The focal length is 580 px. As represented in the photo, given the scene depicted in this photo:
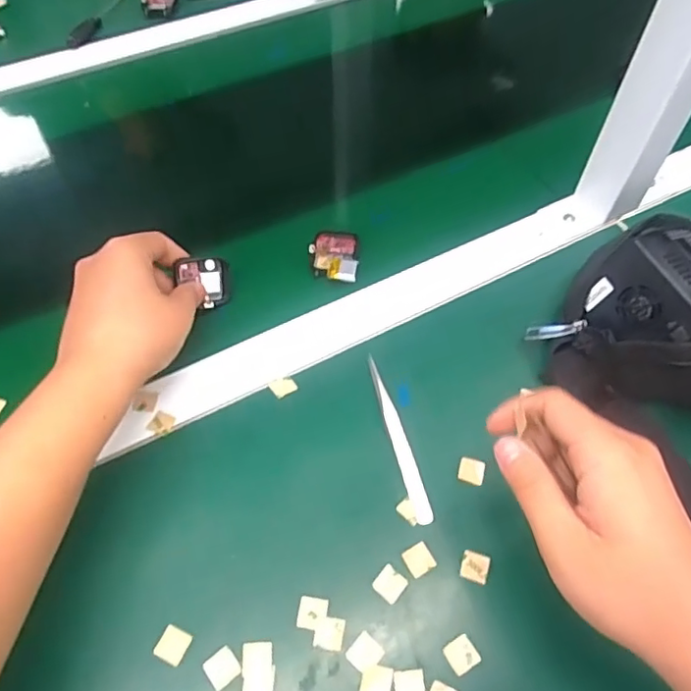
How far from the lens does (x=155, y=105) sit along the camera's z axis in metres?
1.04

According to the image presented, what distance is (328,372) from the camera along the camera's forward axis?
0.41m

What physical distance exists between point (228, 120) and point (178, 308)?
0.81 metres

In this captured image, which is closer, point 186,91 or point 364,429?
point 364,429

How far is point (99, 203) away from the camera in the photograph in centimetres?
107.6

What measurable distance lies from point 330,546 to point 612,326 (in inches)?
9.19

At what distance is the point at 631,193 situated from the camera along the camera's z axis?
1.569 feet

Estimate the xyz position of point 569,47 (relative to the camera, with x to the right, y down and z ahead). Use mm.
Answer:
(433, -576, 1125)

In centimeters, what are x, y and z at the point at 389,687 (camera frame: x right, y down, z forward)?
(2.3, 18.0, 30.7)

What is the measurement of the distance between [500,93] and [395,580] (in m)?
1.19

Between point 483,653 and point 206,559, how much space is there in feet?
0.54

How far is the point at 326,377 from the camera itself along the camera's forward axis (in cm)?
40.6

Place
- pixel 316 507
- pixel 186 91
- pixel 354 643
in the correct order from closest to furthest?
1. pixel 354 643
2. pixel 316 507
3. pixel 186 91

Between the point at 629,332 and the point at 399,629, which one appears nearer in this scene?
the point at 399,629

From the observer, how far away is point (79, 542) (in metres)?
0.33

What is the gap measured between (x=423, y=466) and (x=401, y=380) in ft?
0.21

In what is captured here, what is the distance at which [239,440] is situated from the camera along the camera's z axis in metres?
0.38

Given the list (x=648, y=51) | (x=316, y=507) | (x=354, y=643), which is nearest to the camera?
(x=354, y=643)

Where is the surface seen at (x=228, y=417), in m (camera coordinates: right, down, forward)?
(-0.079, 0.049, 0.391)

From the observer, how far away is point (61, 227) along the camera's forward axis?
107.0 cm

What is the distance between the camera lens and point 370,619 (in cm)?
32.5

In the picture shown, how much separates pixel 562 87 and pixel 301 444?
108.8 cm
